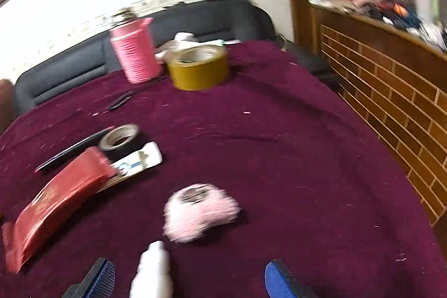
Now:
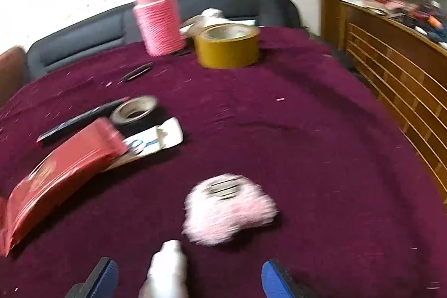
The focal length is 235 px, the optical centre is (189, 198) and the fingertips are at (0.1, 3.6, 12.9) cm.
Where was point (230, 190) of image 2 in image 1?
[200, 195]
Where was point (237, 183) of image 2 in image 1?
[205, 189]
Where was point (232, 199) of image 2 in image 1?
[201, 203]
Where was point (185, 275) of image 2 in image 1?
[168, 267]
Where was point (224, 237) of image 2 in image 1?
[195, 234]
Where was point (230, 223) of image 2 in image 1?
[200, 222]
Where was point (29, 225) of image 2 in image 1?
[37, 244]
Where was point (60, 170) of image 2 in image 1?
[60, 194]
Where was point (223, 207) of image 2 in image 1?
[194, 209]
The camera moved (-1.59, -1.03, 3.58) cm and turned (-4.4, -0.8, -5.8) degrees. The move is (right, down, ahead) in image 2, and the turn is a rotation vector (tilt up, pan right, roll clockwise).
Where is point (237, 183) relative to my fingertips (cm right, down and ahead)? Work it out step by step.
Same point in image 1: (205, 189)
Lens distortion: small
With the camera's turn undone = (205, 189) rotated by (4.4, 0.8, 5.8) degrees = (210, 173)
Parallax in x = 210 − 237 = -27 px
Pixels from centre = 210 − 189 = 21 px
Depth = (focal length × move right − pixels from centre × move ahead) / parallax = (235 × (-1.59) − 21 × 3.58) / (-27) = (-373.65 − 75.18) / (-27) = -448.83 / (-27) = 16.6 cm
Right of the camera = (x − centre x) × depth / focal length = (237 − 189) × 16.6 / 235 = 3.4 cm
Down from the camera = (y − centre y) × depth / focal length = (183 − 198) × 16.6 / 235 = -1.1 cm
From the fingertips = (right, down, depth) − fingertips = (3.4, -1.1, 16.6) − (0.1, 3.6, 12.9) = (3.3, -4.7, 3.7) cm
Between the fingers? no
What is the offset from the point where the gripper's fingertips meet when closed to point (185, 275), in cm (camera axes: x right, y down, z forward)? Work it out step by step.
Same point in image 1: (168, 267)
Lens distortion: small
With the camera's turn undone = (168, 267) rotated by (4.4, 0.8, 5.8) degrees = (166, 246)
Parallax in y = 246 − 275 = -29 px
Pixels from centre = 246 − 198 = 48 px
Depth = (focal length × move down − pixels from centre × move ahead) / parallax = (235 × (-1.03) − 48 × 3.58) / (-29) = (-242.05 − 171.84) / (-29) = -413.89 / (-29) = 14.3 cm
Right of the camera ≈ -0.2 cm
Down from the camera ≈ 4.9 cm
From the fingertips = (right, down, depth) − fingertips = (-0.2, 4.9, 14.3) − (0.1, 3.6, 12.9) = (-0.3, 1.3, 1.4) cm
Between the fingers? maybe
